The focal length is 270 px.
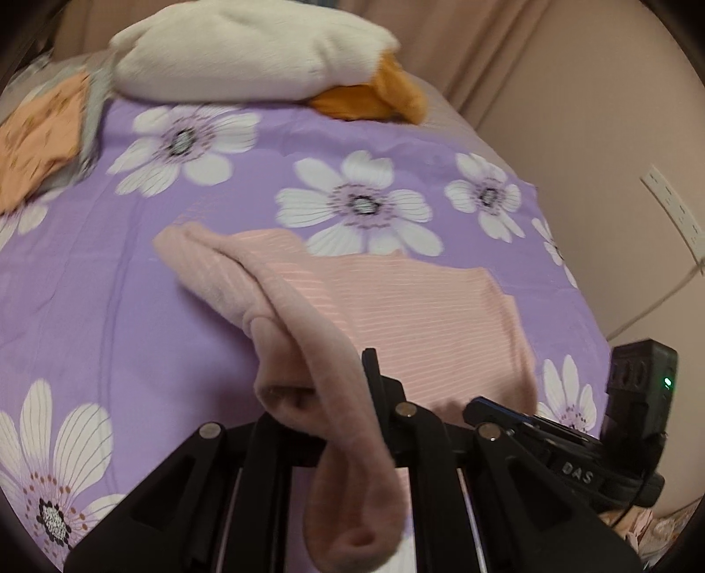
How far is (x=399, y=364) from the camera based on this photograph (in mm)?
235

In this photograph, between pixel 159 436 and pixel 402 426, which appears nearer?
pixel 402 426

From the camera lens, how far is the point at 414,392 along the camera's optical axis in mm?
222

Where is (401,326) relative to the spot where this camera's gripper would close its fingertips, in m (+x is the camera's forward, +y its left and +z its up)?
(0.129, -0.046, -0.002)

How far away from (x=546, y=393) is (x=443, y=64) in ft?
4.431

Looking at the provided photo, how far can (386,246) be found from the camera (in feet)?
1.086

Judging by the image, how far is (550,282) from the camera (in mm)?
448

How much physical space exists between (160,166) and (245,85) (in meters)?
0.173

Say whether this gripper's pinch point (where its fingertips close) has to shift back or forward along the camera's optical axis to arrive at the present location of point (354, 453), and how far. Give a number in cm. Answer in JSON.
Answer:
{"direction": "back", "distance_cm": 6.2}

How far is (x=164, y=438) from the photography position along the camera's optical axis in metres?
0.137

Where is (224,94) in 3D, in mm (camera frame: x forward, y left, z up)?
(304, 202, 301)

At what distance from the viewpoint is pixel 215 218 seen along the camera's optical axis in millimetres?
270

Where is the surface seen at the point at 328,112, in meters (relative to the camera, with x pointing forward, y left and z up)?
(0.389, 0.043, 0.299)

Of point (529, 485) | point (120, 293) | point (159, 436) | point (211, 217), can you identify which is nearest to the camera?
point (529, 485)

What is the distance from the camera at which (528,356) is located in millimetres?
260

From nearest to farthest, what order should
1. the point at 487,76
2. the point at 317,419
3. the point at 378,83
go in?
the point at 317,419 < the point at 378,83 < the point at 487,76

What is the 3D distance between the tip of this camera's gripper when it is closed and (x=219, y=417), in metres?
0.119

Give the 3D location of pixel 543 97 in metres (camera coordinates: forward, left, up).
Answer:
(0.805, -0.900, 0.913)

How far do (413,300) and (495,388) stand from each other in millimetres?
132

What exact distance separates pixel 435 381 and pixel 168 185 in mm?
389

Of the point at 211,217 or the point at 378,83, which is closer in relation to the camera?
the point at 211,217

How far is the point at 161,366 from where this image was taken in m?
0.167

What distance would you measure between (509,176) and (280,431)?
0.702 metres

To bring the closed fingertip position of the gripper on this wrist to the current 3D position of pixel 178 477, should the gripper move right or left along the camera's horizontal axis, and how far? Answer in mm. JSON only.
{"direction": "left", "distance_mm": 47}

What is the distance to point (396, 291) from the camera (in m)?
0.279

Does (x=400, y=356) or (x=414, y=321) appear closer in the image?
(x=400, y=356)

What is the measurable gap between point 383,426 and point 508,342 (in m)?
0.257
